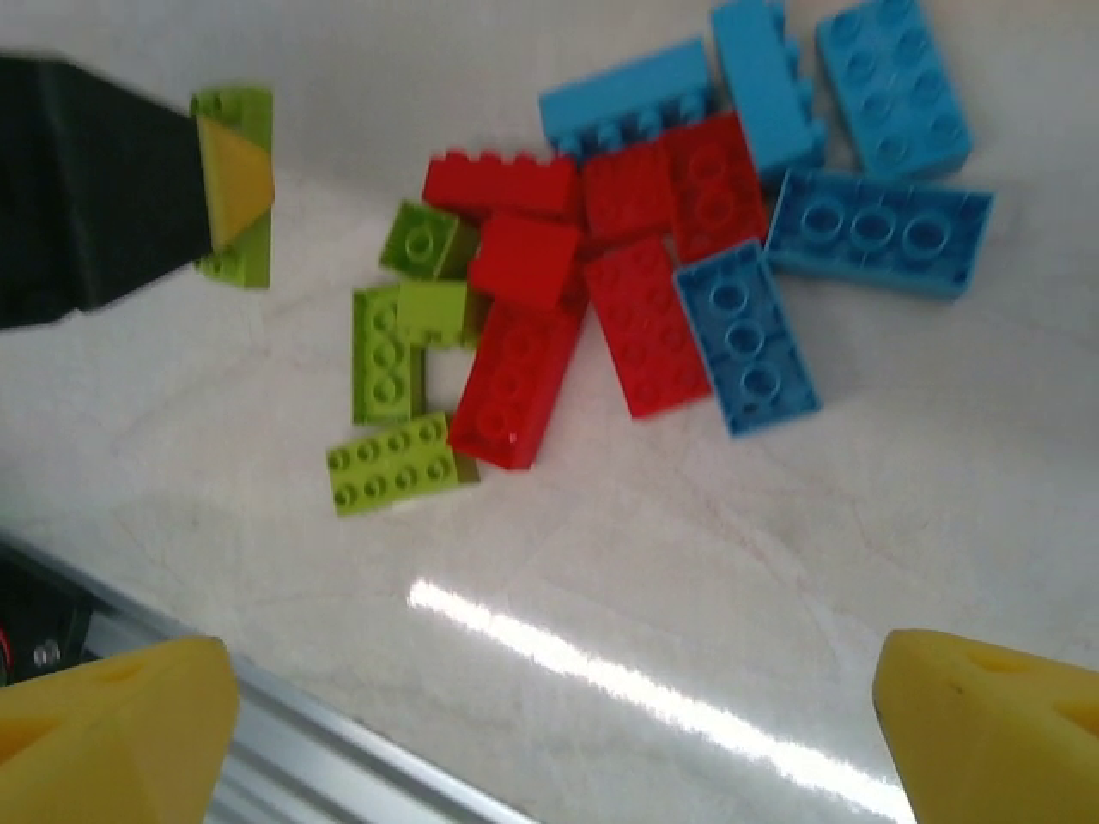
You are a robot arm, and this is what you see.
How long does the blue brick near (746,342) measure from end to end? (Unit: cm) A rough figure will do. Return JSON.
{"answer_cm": 6}

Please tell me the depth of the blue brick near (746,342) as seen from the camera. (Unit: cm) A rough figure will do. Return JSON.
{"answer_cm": 24}

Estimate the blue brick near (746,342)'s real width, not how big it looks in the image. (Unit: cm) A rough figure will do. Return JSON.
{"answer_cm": 3}

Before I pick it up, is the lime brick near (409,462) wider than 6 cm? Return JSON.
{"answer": false}

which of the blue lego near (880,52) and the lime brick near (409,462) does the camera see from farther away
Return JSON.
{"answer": "lime brick"}

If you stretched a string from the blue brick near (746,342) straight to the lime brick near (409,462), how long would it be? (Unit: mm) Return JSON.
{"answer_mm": 144}

